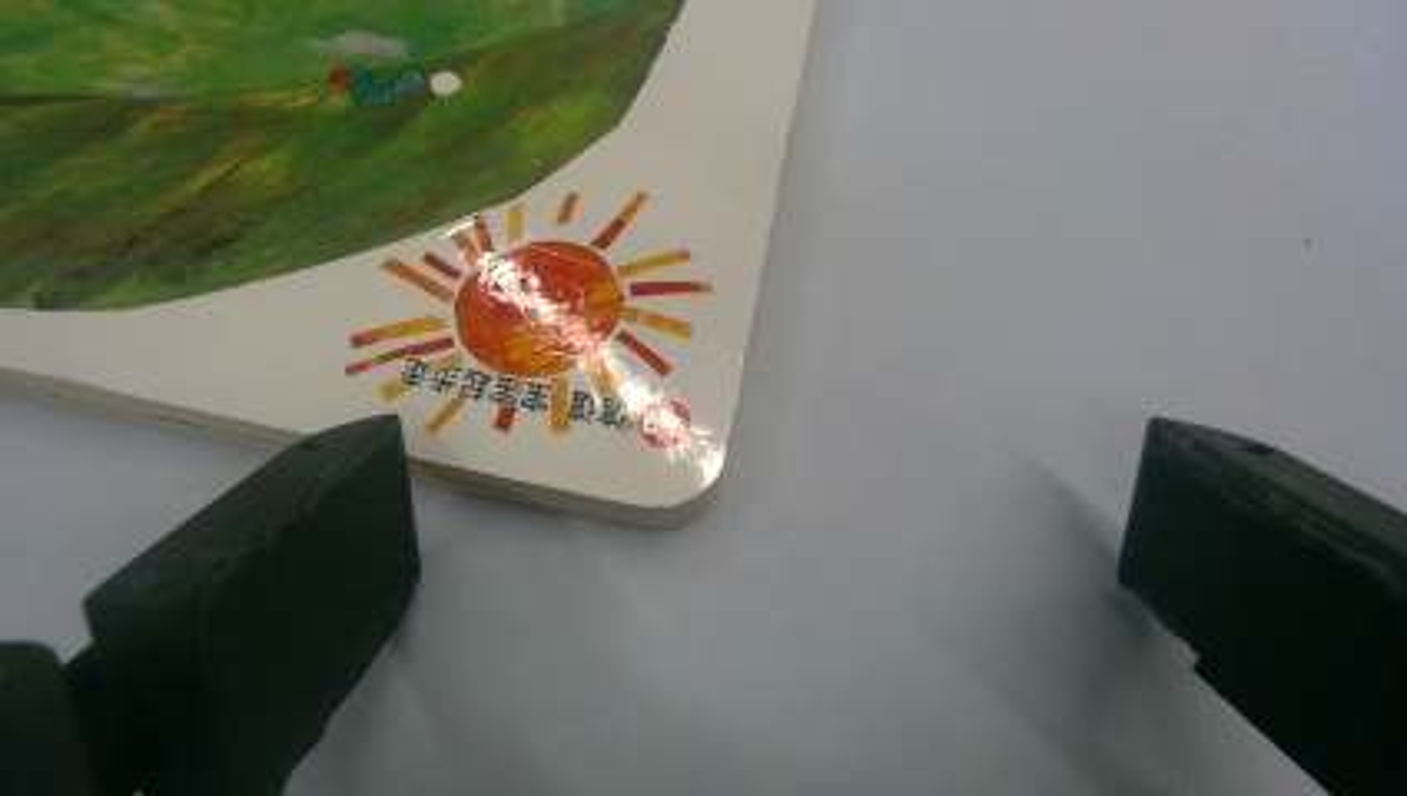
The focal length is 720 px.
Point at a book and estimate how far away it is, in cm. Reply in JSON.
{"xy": [406, 207], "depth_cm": 11.8}
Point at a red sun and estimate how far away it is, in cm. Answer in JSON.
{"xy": [539, 303], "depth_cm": 10.8}
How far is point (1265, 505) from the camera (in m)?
0.07
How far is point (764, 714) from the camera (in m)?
0.09
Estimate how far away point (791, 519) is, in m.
0.10
